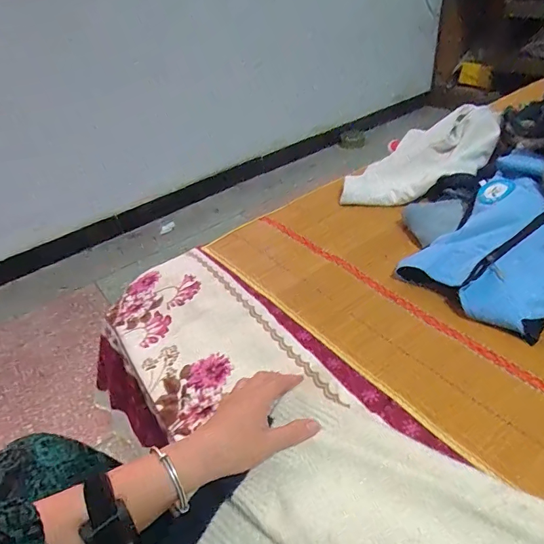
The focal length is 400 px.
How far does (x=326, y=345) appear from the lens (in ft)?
1.889

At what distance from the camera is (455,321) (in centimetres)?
59.2

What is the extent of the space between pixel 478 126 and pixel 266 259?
55.9cm

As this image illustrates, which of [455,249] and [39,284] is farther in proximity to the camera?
[39,284]

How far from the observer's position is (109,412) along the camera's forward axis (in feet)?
3.557

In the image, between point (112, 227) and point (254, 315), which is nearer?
point (254, 315)

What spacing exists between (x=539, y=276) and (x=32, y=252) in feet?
5.723

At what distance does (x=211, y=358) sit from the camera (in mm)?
576

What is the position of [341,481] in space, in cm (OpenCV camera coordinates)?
(6.8, 20.6, 39.7)

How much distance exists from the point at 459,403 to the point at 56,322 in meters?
1.297

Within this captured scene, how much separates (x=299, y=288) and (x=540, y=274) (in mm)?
355

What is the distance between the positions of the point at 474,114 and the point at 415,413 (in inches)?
27.91

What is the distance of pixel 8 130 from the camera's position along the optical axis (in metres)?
0.790

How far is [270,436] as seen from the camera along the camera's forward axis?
1.348 feet

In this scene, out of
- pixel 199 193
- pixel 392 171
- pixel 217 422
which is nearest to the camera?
pixel 217 422

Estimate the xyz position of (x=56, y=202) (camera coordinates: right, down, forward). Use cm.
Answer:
(-67.6, -21.7, 126.7)

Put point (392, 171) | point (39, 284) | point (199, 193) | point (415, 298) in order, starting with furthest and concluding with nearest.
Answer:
point (199, 193) > point (39, 284) > point (392, 171) > point (415, 298)

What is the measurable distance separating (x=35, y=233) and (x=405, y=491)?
1375mm

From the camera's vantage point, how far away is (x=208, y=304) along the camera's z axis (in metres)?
0.649

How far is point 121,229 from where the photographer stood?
5.598ft

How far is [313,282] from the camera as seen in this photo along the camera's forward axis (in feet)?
2.237

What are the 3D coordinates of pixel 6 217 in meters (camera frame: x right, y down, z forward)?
(-0.768, -0.157, 1.172)
